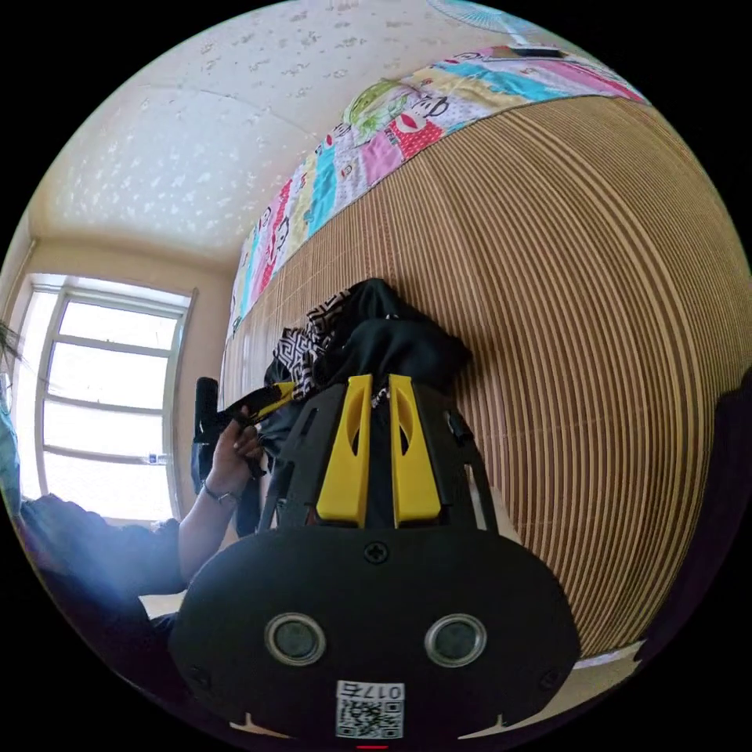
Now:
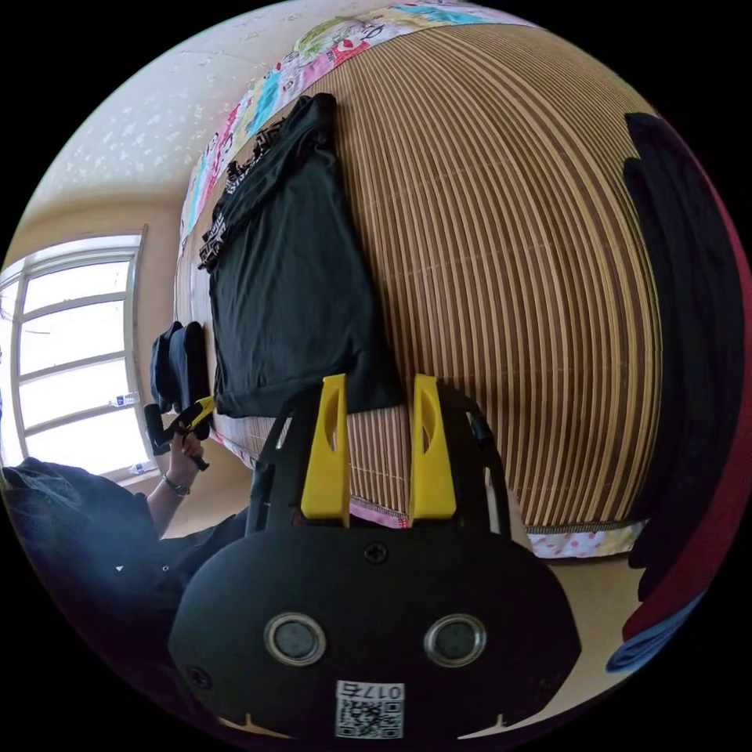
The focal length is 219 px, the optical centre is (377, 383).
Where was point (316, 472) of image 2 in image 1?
moved
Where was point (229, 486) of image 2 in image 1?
hidden
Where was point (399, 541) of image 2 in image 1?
on the gripper
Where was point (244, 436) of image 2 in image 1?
hidden
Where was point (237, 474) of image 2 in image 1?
hidden
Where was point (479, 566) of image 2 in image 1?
on the gripper
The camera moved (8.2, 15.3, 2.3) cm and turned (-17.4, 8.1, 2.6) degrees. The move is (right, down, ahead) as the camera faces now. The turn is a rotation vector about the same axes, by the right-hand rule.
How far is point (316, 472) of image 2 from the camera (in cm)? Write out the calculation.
In image 1: it moved, so can't triangulate
Estimated depth ≈ 7.0 cm
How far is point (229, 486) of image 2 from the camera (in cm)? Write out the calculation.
In image 1: hidden, so can't triangulate
Estimated depth ≈ 129.3 cm
